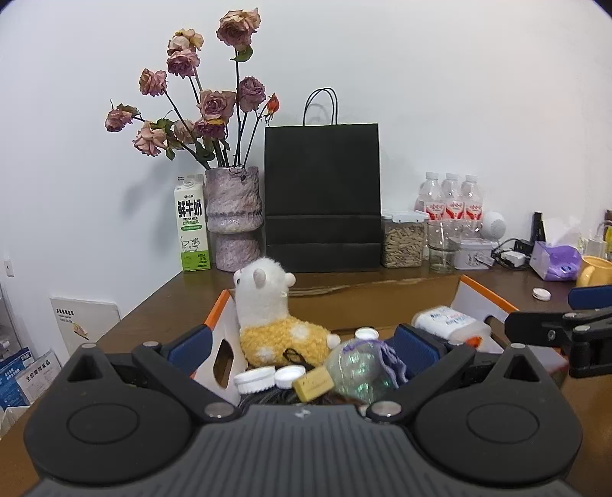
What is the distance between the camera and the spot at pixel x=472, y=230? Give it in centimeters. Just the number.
66
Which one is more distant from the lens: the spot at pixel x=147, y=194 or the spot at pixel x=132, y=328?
spot at pixel x=147, y=194
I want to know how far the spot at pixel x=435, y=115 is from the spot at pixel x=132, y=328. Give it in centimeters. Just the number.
83
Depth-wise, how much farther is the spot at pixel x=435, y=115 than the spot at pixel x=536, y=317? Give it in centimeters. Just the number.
53
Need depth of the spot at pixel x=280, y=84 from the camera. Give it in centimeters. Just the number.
64
